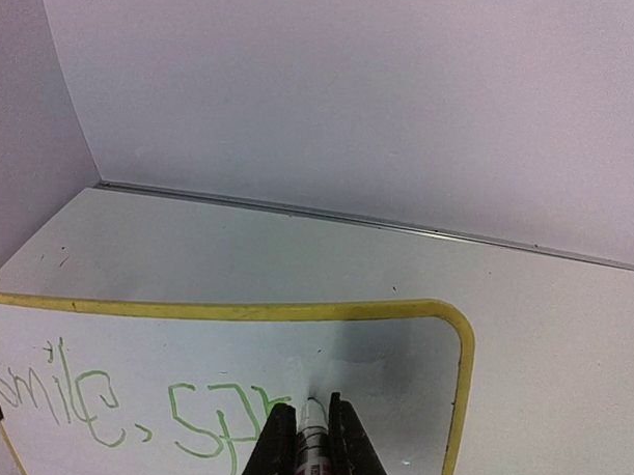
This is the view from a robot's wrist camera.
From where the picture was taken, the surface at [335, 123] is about 45 cm away.
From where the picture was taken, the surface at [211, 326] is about 13 cm away.
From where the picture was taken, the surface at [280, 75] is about 42 cm away.
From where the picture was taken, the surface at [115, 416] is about 15 cm away.
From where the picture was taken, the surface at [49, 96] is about 51 cm away.
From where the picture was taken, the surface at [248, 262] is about 45 cm away.
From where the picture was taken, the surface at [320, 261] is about 44 cm away.
